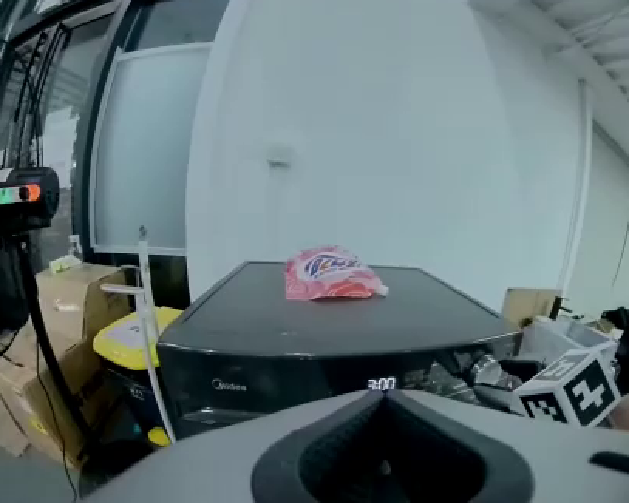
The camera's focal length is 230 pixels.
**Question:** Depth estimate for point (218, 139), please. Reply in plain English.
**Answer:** The camera is separated from point (218, 139) by 968 mm.

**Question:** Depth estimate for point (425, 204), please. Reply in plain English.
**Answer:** The camera is separated from point (425, 204) by 1004 mm.

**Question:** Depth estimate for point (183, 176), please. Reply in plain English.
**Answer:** The camera is separated from point (183, 176) by 1309 mm.

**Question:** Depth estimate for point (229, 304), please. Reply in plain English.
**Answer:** The camera is separated from point (229, 304) by 424 mm.

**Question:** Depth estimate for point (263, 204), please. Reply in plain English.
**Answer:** The camera is separated from point (263, 204) by 1012 mm.

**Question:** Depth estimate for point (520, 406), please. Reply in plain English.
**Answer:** The camera is separated from point (520, 406) by 150 mm.

